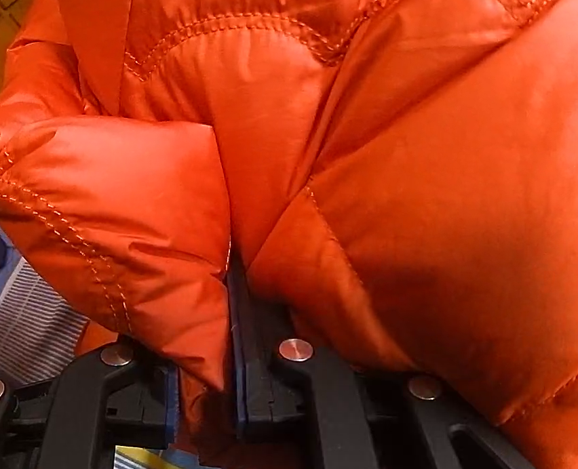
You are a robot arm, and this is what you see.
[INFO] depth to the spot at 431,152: 74 millimetres.
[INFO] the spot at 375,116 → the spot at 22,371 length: 309 millimetres.
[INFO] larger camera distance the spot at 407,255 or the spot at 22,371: The spot at 22,371.
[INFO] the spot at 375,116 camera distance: 82 millimetres.
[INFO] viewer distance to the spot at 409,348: 88 millimetres.
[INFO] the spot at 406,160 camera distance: 77 millimetres.
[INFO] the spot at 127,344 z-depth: 89 millimetres.
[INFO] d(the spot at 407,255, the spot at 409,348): 24 millimetres.
